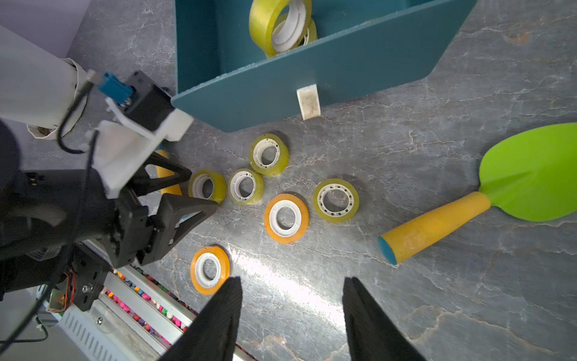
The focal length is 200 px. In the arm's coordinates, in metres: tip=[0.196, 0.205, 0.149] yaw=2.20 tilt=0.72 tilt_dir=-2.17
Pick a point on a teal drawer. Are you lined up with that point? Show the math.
Teal drawer: pixel (379, 47)
Where the gripper would land if lowered straight down: (326, 251)
Offset right in the image ~ 0.049 m
Offset up in the image ~ 0.122 m
Image right, in the arm's axes = (cos(yaw), sin(yaw)) = (cos(2.20), sin(2.20)) = (-0.589, 0.808)
Image up, in the arm's axes = (-sin(yaw), cos(yaw)) = (-0.808, -0.589)
Move = offset right * image right + offset up * image up = 0.049 * (-0.589, 0.808) + 0.122 * (-0.808, -0.589) = (-0.127, -0.032) m
Target = tip + move = (0.196, 0.205) + (-0.127, -0.032) = (0.069, 0.173) m
Distance to move = sqrt((-0.127)**2 + (-0.032)**2) = 0.131 m
Lined up (within 0.02 m)? 0.131 >= 0.02, so no
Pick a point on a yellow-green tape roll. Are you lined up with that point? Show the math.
Yellow-green tape roll: pixel (267, 140)
Where the gripper would land if lowered straight down: (326, 251)
Offset right in the image ~ -0.067 m
Offset up in the image ~ 0.122 m
Image right, in the arm's axes = (cos(yaw), sin(yaw)) = (cos(2.20), sin(2.20)) = (-0.589, 0.808)
Image up, in the arm's axes = (-sin(yaw), cos(yaw)) = (-0.808, -0.589)
Move = offset right * image right + offset up * image up = -0.067 * (-0.589, 0.808) + 0.122 * (-0.808, -0.589) = (-0.059, -0.126) m
Target = tip + move = (0.196, 0.205) + (-0.059, -0.126) = (0.137, 0.079) m
Distance to move = sqrt((-0.059)**2 + (-0.126)**2) = 0.139 m
Lined up (within 0.02 m)? 0.139 >= 0.02, so no
